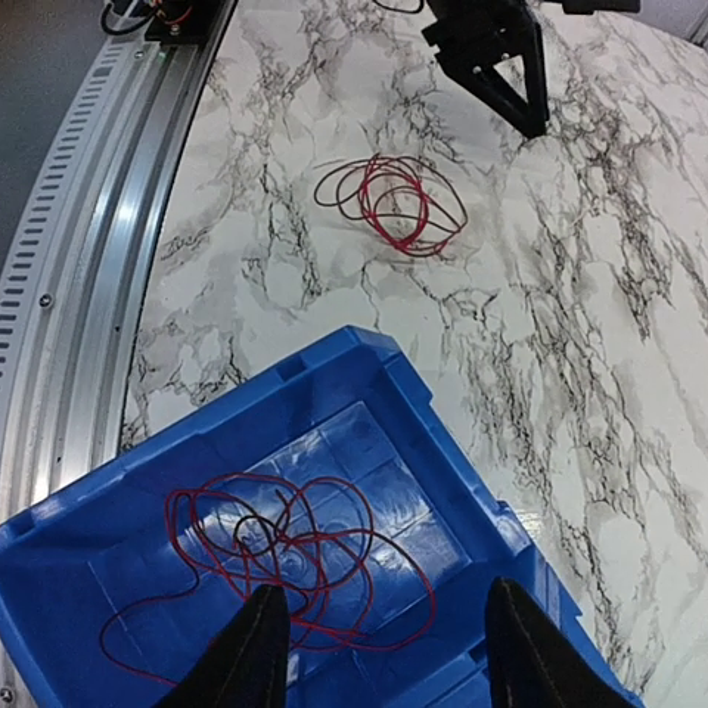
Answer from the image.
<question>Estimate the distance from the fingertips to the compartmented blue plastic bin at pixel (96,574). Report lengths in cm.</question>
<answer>24.6 centimetres</answer>
